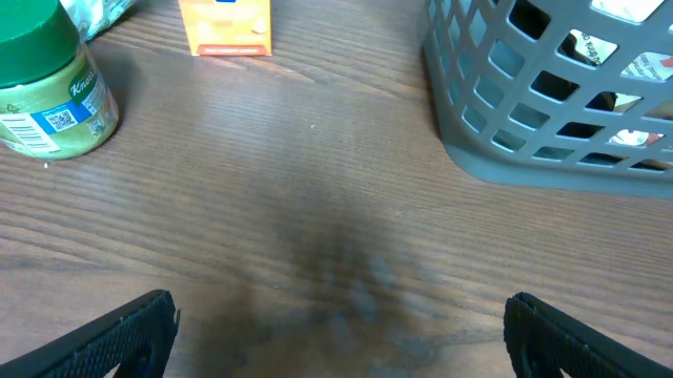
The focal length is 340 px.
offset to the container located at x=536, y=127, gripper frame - 5 inches to the right, 0 inches up and 6 inches forward
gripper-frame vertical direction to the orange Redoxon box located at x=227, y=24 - up
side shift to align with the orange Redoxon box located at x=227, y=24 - 3 inches to the left
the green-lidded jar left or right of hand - left
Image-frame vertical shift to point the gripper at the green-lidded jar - up
